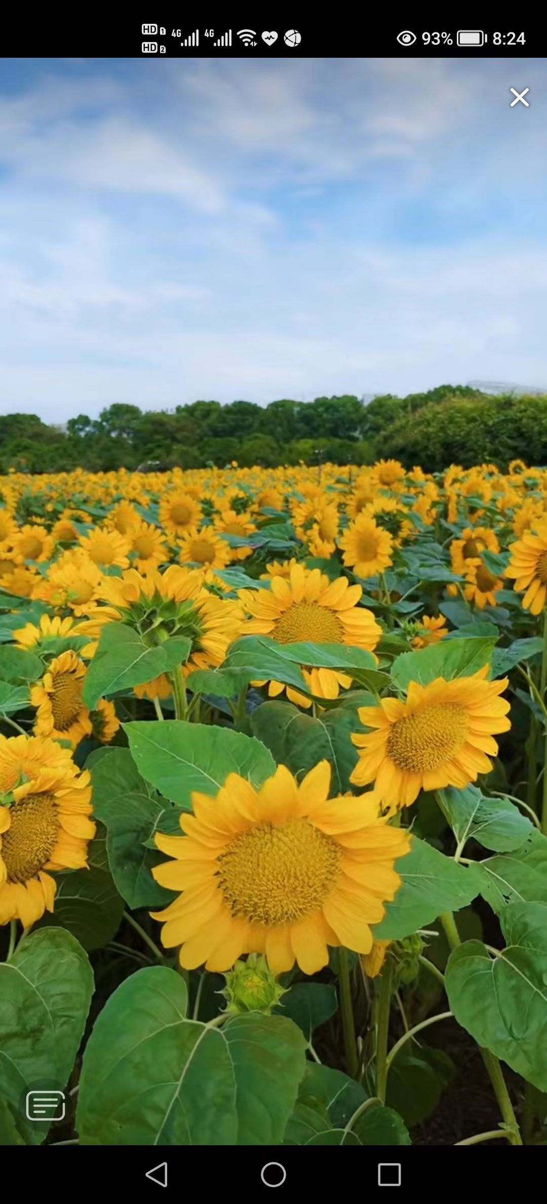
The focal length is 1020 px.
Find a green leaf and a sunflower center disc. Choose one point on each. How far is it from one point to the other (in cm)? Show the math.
Green leaf: pixel (185, 1070), depth ≈ 61.6 cm
Sunflower center disc: pixel (279, 872), depth ≈ 62.7 cm
Difference in the image plane ≈ 13.0 cm
Depth difference = 62.7 - 61.6 = 1.1 cm
Distance = √(difference in the image plane² + depth difference²) = √(13.0² + 1.1²) = 13.0 cm
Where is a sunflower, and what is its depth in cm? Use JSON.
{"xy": [278, 872], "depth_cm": 62.6}
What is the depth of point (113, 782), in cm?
85.3
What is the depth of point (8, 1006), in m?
0.701
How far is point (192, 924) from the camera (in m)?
0.637
